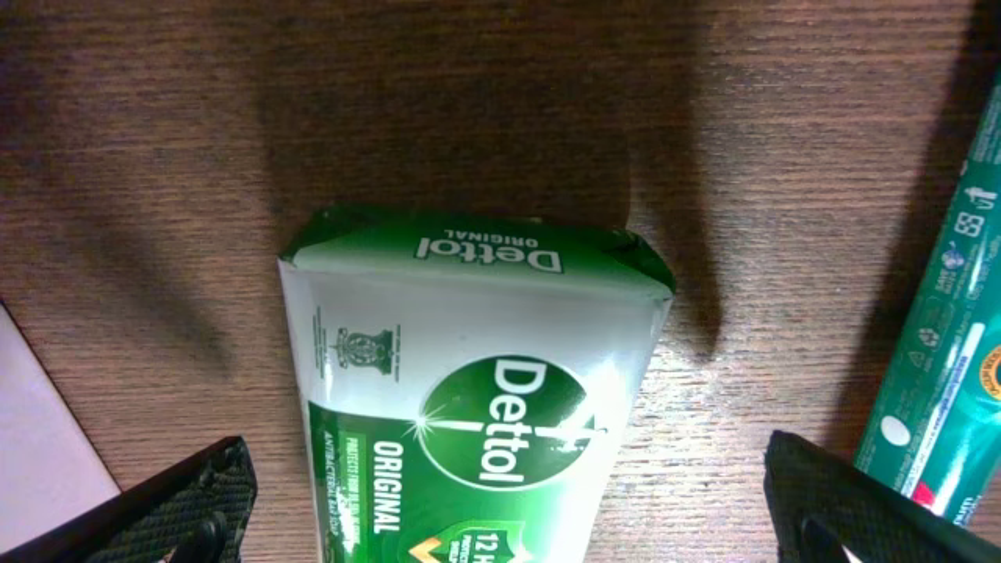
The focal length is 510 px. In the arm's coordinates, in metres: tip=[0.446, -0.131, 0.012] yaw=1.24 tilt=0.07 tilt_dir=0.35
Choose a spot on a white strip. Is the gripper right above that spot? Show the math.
White strip: pixel (957, 374)
Where the gripper would land: (495, 466)
Gap right in the picture ≈ 0.083 m
Gap up in the picture ≈ 0.019 m
Picture right, in the arm's axes = (cos(yaw), sin(yaw)) = (cos(1.24), sin(1.24)) = (0.325, 0.946)
Picture up, in the arm's axes = (-sin(yaw), cos(yaw)) = (-0.946, 0.325)
Move = gap right * picture right + gap up * picture up = 0.083 * (0.325, 0.946) + 0.019 * (-0.946, 0.325) = (0.009, 0.085) m
Goal = tip + move = (0.446, -0.131) + (0.009, 0.085) = (0.455, -0.046) m
Distance to move = sqrt(0.009^2 + 0.085^2) = 0.085 m
Lined up (within 0.02 m)? 0.085 >= 0.02, so no
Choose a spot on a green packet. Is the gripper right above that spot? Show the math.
Green packet: pixel (477, 322)
Where the gripper would land: (495, 466)
Gap right in the picture ≈ -0.003 m
Gap up in the picture ≈ 0.038 m
Picture right, in the arm's axes = (cos(yaw), sin(yaw)) = (cos(1.24), sin(1.24)) = (0.325, 0.946)
Picture up, in the arm's axes = (-sin(yaw), cos(yaw)) = (-0.946, 0.325)
Move = gap right * picture right + gap up * picture up = -0.003 * (0.325, 0.946) + 0.038 * (-0.946, 0.325) = (-0.037, 0.010) m
Goal = tip + move = (0.446, -0.131) + (-0.037, 0.010) = (0.409, -0.121) m
Distance to move = sqrt((-0.037)^2 + 0.010^2) = 0.038 m
Lined up (within 0.02 m)? 0.038 >= 0.02, so no
